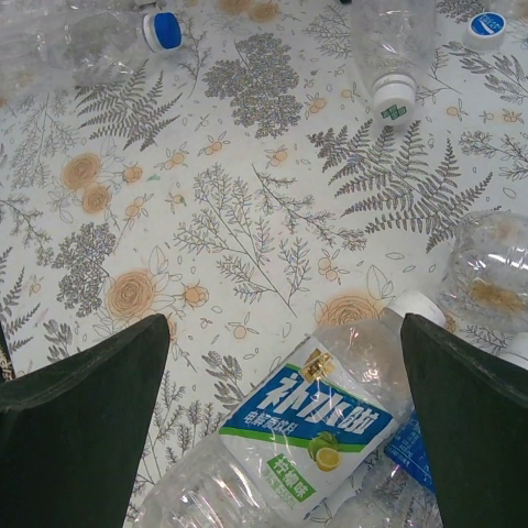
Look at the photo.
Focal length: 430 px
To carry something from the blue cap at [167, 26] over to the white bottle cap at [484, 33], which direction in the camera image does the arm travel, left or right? right
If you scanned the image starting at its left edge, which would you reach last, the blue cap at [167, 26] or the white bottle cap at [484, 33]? the white bottle cap
